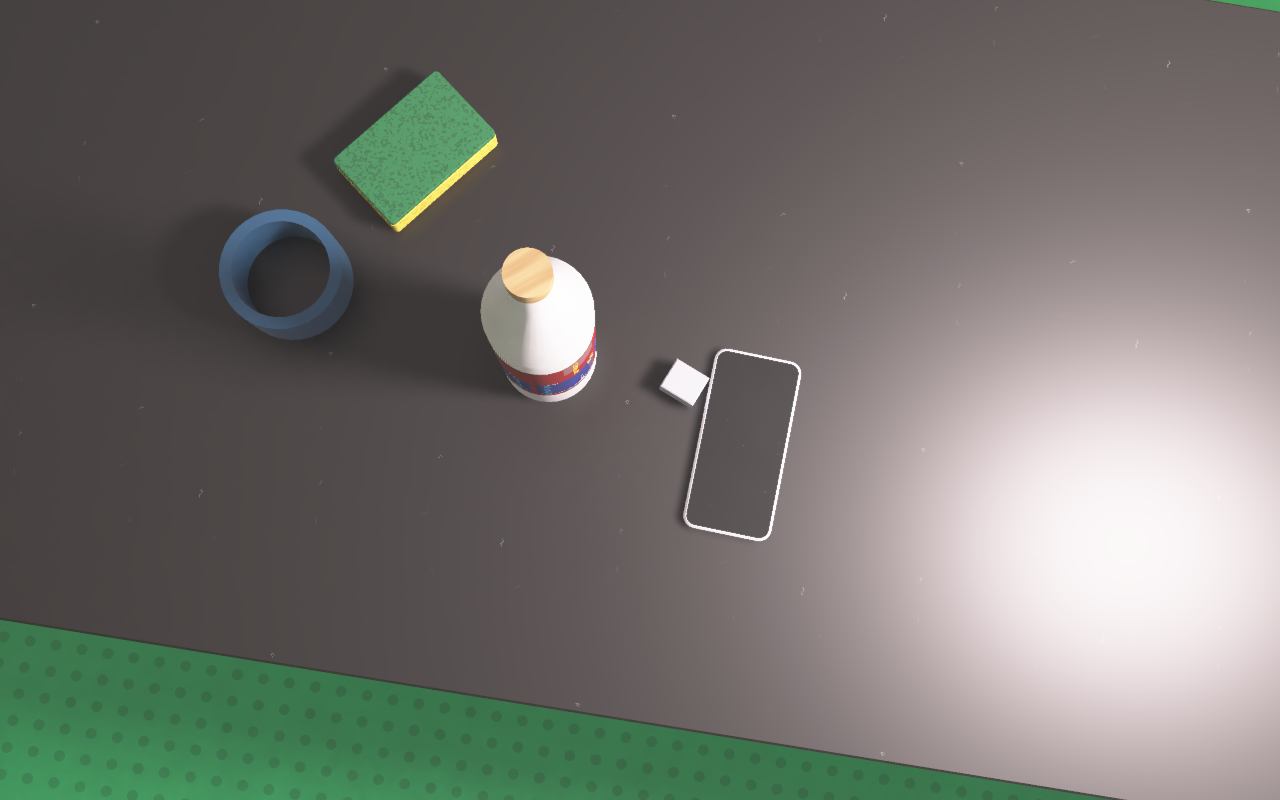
> Check whether the bottle at column 541, row 325 lies at a greater depth than point column 309, row 358. (Y/N)
N
> How far does the phone at column 742, row 445 sit from point column 309, row 358? Spell it out.
fourteen inches
> What's the camera's distance to the block at column 684, row 383? Spell it out.
forty-two inches
> Camera distance of the phone at column 742, row 445? Spell it out.
forty-two inches
> Estimate the camera's range to point column 322, row 125. Spell it out.
forty-three inches
